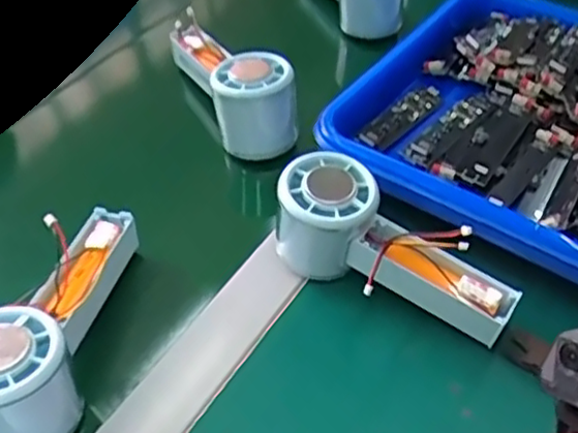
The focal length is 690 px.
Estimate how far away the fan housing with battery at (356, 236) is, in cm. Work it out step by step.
Endpoints: (278, 200), (521, 293)
Real span ≈ 15.1 cm
Span in the image = √((521 − 278)² + (293 − 200)²) = 260 px
Distance from the camera = focal length × real span ÷ span in the image = 690 × 15.1 ÷ 260 = 40.1 cm
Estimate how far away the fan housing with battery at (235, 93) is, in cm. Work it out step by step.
Endpoints: (188, 6), (276, 158)
Real span ≈ 13.3 cm
Span in the image = √((276 − 188)² + (158 − 6)²) = 176 px
Distance from the camera = focal length × real span ÷ span in the image = 690 × 13.3 ÷ 176 = 52.1 cm
